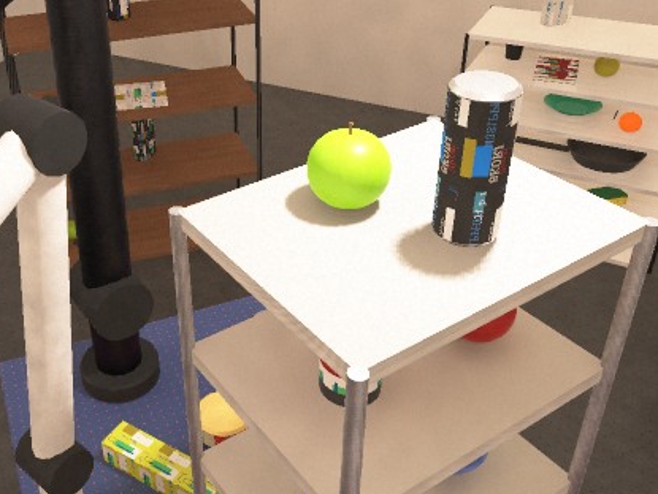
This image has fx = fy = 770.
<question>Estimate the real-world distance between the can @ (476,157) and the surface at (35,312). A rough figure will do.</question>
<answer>Roughly 44 cm</answer>
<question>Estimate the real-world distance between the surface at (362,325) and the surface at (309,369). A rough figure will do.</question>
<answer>Roughly 20 cm</answer>
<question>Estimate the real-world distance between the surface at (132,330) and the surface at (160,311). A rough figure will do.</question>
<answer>Roughly 135 cm</answer>
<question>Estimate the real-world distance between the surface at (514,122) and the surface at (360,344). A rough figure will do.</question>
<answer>Roughly 20 cm</answer>
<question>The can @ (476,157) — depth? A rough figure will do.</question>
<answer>Roughly 60 cm</answer>
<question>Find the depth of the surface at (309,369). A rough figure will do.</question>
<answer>Roughly 76 cm</answer>
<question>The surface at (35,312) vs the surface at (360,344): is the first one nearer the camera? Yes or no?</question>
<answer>No</answer>
